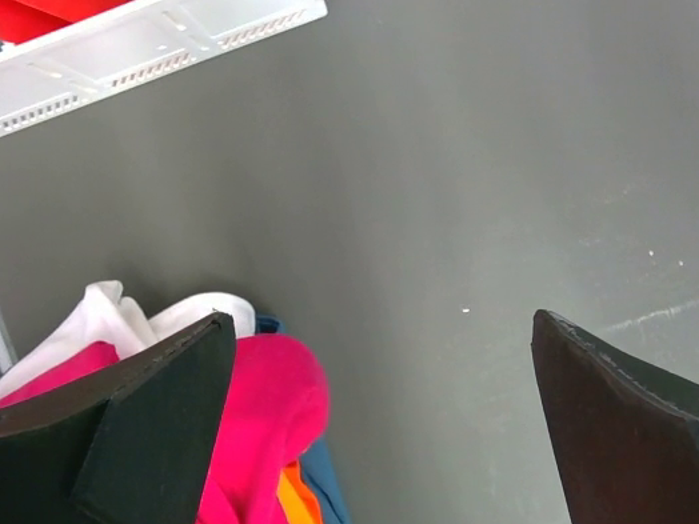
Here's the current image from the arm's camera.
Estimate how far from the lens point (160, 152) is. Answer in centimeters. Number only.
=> 36.6
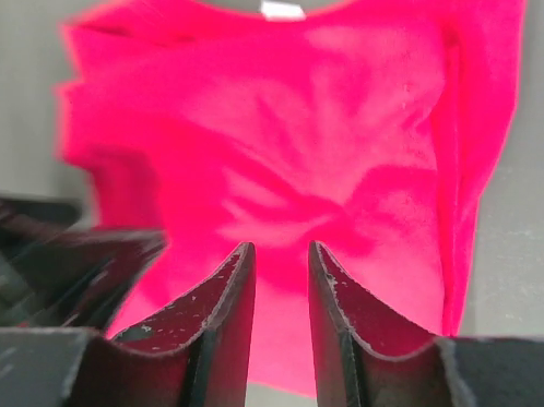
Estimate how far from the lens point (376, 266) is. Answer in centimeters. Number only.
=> 25.4
